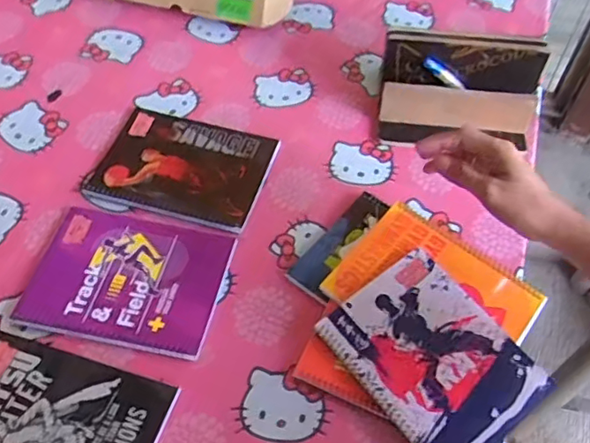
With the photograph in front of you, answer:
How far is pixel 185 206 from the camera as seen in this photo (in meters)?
0.70

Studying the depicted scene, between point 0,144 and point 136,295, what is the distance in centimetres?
29.4

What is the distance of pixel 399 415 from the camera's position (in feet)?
1.82

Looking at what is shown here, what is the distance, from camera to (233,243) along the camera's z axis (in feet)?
2.23

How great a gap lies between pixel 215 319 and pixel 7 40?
1.813ft

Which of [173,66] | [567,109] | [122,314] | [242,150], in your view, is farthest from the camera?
[567,109]

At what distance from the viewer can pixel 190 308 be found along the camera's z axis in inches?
24.82

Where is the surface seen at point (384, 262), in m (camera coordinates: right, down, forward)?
(0.100, 0.046, 0.655)

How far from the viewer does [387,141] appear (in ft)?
2.53

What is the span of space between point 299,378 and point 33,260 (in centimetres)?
32.0

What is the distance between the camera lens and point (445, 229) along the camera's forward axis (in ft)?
2.29

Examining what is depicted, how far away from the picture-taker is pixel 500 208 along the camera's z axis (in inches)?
20.52

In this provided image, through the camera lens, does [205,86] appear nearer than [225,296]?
No

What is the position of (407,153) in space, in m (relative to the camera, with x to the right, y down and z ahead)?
(0.146, -0.089, 0.760)

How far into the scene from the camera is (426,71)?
75.2cm

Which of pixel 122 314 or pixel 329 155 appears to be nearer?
pixel 122 314

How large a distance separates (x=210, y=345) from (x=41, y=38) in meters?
0.55

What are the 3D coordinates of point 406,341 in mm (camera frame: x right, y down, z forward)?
(113, 122, 592)

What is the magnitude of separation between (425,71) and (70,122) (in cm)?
46.6

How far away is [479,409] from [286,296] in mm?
229

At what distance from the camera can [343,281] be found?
2.090ft

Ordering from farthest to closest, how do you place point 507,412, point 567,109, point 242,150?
point 567,109
point 242,150
point 507,412

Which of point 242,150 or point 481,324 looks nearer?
point 481,324
